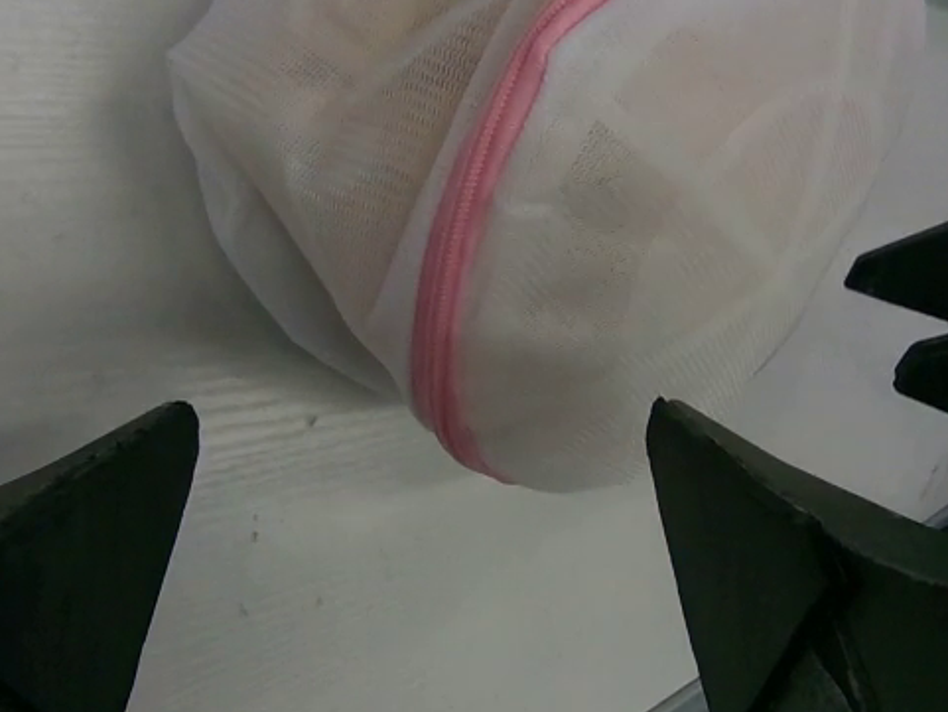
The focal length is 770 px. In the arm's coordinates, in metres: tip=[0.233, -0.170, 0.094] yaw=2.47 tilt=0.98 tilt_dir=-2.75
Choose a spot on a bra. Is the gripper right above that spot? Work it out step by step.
Bra: at (698, 162)
Going straight down, the gripper lands at: (426, 411)
Gap right in the image ~ 0.038 m
Gap up in the image ~ 0.048 m
Image right, in the arm's axes = (cos(yaw), sin(yaw)) = (cos(2.47), sin(2.47)) = (-0.783, 0.622)
Image up, in the arm's axes = (-sin(yaw), cos(yaw)) = (-0.622, -0.783)
Move = gap right * image right + gap up * image up = 0.038 * (-0.783, 0.622) + 0.048 * (-0.622, -0.783) = (-0.060, -0.014) m
New position = tip + move = (0.233, -0.170) + (-0.060, -0.014) = (0.173, -0.184) m
Distance to move = sqrt((-0.060)**2 + (-0.014)**2) = 0.062 m
Lined up (within 0.02 m)? 0.062 >= 0.02, so no
